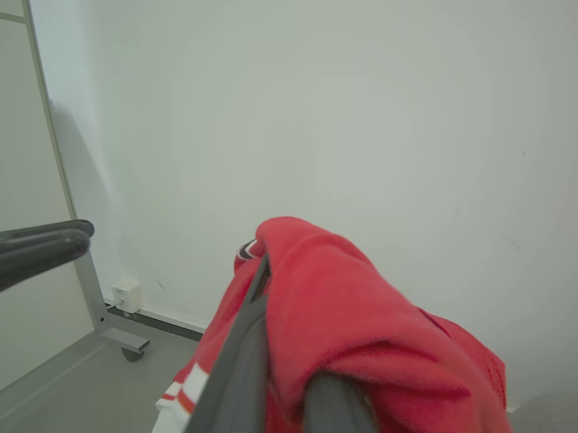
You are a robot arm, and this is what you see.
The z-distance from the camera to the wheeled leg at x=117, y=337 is 846 millimetres.
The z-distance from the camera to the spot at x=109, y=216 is 947 millimetres.
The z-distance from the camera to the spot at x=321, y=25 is 543 millimetres.
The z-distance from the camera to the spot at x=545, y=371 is 528 millimetres.
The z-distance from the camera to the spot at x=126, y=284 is 969 millimetres.
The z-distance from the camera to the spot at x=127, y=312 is 984 millimetres.
